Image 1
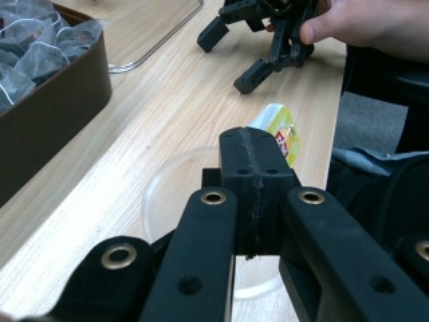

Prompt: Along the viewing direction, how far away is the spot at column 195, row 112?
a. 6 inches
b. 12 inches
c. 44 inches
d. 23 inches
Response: b

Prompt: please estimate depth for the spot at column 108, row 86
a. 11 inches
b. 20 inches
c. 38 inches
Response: a

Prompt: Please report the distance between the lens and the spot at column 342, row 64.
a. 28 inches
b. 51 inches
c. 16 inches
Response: c

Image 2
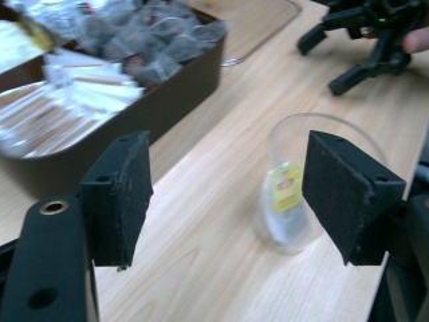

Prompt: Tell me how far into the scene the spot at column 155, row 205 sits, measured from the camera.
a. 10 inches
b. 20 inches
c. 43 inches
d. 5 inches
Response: a

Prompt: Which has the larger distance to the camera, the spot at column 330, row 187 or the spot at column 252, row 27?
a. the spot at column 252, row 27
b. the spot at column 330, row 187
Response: a

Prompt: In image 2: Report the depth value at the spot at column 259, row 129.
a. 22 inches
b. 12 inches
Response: b

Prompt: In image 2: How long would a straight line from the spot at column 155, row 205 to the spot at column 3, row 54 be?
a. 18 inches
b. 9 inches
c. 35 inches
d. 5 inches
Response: b

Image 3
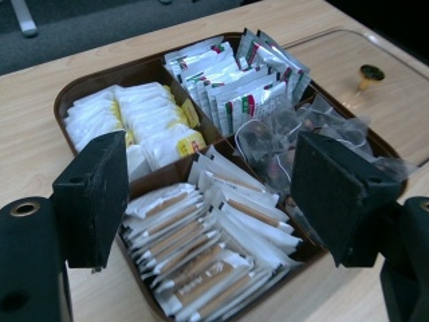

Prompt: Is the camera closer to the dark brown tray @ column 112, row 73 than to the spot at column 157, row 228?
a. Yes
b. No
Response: b

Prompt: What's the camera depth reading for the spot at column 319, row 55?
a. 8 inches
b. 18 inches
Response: b

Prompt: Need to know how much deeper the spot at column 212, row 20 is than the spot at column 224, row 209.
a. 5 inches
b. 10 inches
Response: b

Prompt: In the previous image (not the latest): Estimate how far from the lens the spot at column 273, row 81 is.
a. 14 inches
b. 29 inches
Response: a

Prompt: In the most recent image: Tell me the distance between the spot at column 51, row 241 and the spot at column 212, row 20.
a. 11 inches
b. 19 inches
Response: b

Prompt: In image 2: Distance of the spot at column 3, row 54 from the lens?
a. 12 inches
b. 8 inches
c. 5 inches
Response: a

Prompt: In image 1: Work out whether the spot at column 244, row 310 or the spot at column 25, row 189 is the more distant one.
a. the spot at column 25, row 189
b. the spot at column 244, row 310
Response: a

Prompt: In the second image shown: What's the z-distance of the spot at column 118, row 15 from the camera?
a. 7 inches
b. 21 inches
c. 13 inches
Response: c

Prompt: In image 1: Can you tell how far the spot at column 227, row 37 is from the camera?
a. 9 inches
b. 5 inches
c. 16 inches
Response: c

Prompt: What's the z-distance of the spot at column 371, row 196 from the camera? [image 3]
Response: 3 inches

